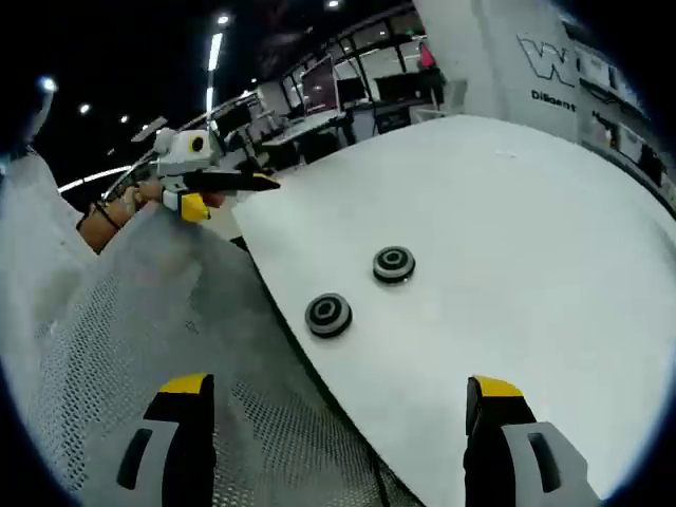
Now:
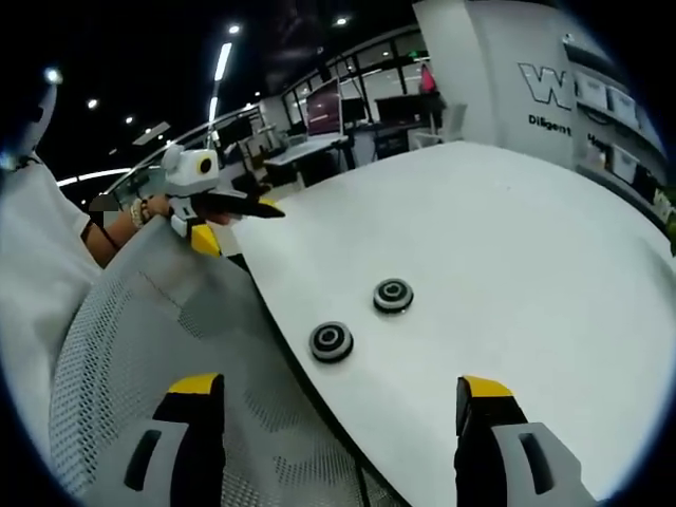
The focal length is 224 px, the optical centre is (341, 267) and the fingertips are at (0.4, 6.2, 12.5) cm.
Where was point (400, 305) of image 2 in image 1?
[402, 274]
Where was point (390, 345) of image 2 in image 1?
[392, 317]
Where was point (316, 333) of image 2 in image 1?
[312, 306]
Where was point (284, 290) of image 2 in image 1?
[282, 265]
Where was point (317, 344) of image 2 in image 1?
[313, 318]
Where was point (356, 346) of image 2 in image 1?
[355, 318]
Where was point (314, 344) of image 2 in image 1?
[310, 318]
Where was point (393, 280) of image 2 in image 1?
[393, 248]
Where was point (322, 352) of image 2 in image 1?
[319, 326]
